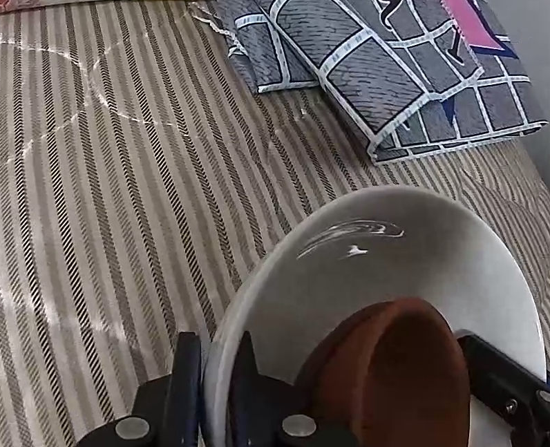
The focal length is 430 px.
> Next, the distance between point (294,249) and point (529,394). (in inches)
Approximately 3.7 inches.
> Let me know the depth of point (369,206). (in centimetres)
Approximately 11.7 centimetres.
